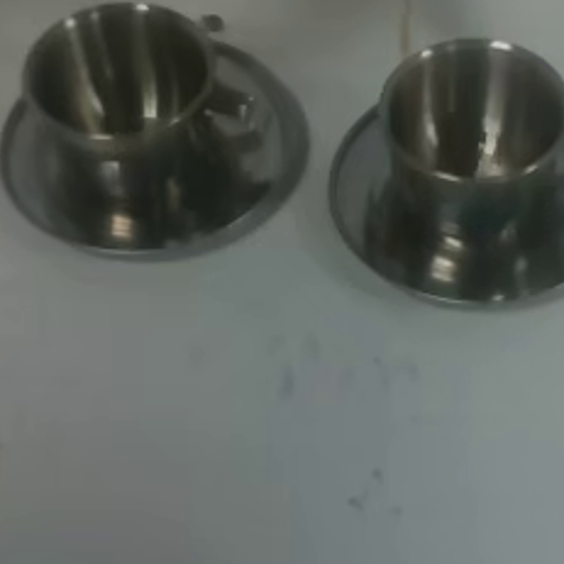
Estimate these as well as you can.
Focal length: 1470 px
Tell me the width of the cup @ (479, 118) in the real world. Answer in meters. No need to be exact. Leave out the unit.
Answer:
0.06
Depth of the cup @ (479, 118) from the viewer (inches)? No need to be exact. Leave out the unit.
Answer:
18
